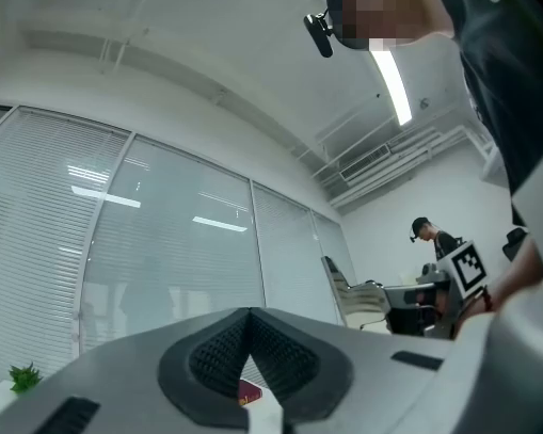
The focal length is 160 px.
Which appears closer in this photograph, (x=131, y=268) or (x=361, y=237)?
(x=131, y=268)

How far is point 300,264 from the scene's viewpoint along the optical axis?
1701 mm

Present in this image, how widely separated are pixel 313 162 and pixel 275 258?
2.67 m

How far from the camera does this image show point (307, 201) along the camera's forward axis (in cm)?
265.9

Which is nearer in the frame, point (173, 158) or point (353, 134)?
point (173, 158)

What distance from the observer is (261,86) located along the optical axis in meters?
1.99

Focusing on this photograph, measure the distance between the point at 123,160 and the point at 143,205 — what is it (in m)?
0.38

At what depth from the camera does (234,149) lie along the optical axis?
178.1cm

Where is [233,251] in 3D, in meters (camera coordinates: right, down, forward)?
(-0.283, 0.255, 1.154)

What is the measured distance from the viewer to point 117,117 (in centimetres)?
83.3

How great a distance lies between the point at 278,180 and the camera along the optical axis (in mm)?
2205

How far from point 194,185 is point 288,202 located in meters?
1.29

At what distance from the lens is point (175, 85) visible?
1.56 metres

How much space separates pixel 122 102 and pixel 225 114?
1421mm

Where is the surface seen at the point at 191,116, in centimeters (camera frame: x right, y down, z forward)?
(-85.1, -114.0, 150.0)

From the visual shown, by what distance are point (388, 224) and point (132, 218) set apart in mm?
3881

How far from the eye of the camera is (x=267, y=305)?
3.698 feet

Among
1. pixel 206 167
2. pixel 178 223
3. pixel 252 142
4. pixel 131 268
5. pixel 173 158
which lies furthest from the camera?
pixel 252 142

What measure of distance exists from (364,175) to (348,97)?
1571 millimetres

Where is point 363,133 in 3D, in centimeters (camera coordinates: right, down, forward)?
(187.4, -166.5, 292.5)

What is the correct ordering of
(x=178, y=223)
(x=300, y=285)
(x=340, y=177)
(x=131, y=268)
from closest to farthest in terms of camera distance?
(x=131, y=268) < (x=178, y=223) < (x=300, y=285) < (x=340, y=177)

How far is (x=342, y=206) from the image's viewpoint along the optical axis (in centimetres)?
369.7

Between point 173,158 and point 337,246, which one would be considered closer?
point 173,158
